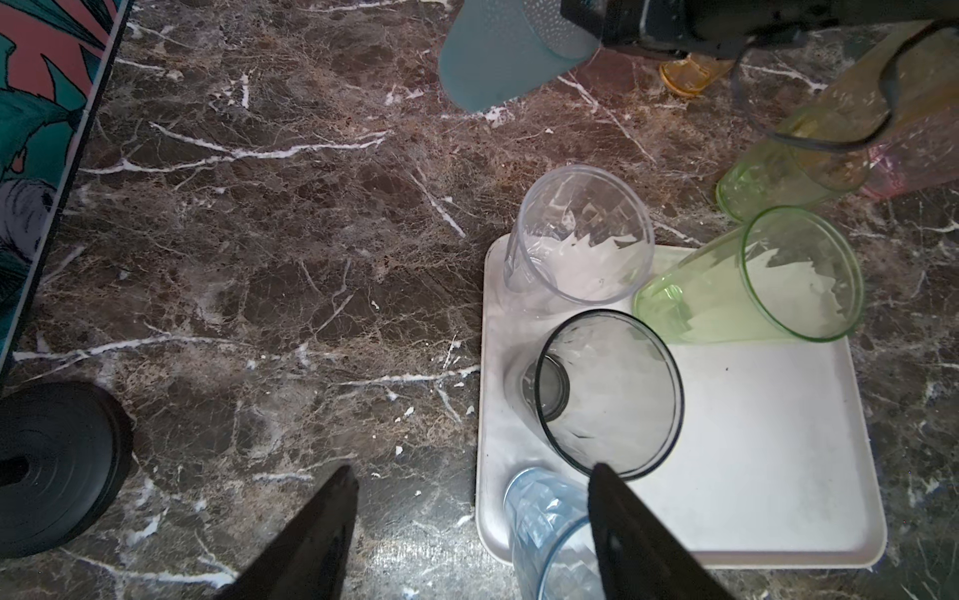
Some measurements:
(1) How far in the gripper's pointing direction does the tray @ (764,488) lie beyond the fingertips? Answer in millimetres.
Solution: 141 mm
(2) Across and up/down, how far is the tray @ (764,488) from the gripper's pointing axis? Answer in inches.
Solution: 10.9 in to the right; 8.3 in down
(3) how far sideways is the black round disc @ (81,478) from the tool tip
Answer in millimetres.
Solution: 290 mm to the left
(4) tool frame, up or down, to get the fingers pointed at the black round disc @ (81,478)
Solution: down
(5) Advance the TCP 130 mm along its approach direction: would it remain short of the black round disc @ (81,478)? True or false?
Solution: false
